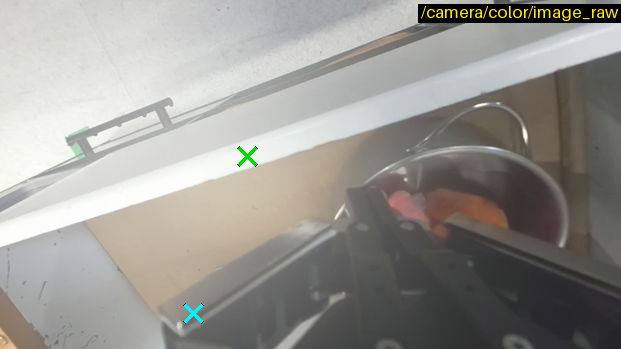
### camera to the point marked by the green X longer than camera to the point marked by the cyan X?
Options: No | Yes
Yes

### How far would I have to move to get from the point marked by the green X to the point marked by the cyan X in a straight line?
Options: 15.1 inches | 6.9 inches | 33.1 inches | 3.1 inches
3.1 inches

